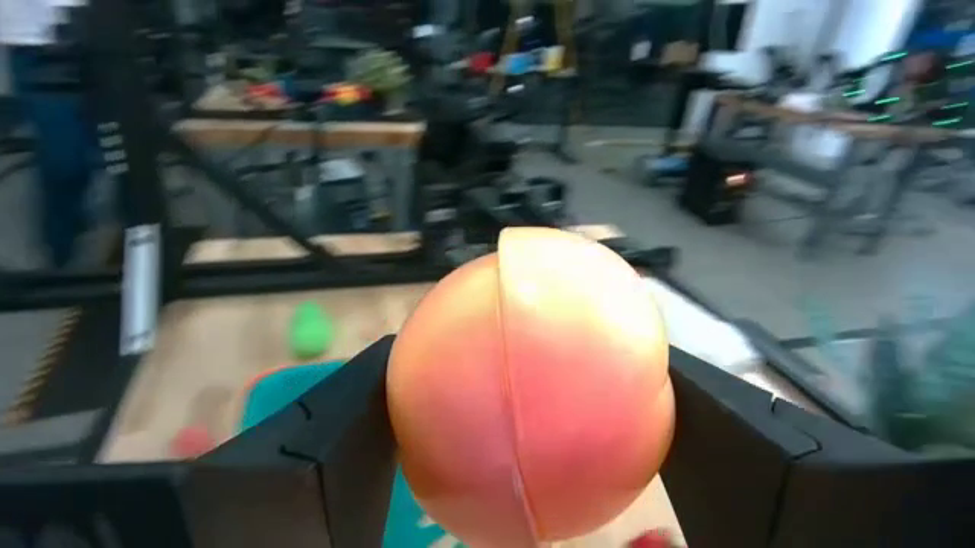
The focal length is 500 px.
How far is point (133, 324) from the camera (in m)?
0.562
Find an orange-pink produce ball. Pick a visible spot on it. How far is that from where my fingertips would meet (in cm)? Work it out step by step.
Where the fingertips would meet: at (534, 358), depth ≈ 10.9 cm
Orange-pink produce ball: at (529, 396), depth ≈ 7.6 cm
Forward = object depth - fingertip depth = 7.6 - 10.9 = -3.3 cm
Right of the fingertips ≈ -0.4 cm
Down from the fingertips ≈ 0.0 cm
Distance = √(forward² + right² + down²) = √((-3.3)² + (-0.4)² + 0.0²) = 3.3 cm
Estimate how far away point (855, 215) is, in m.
3.377
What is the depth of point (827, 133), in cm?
328.2
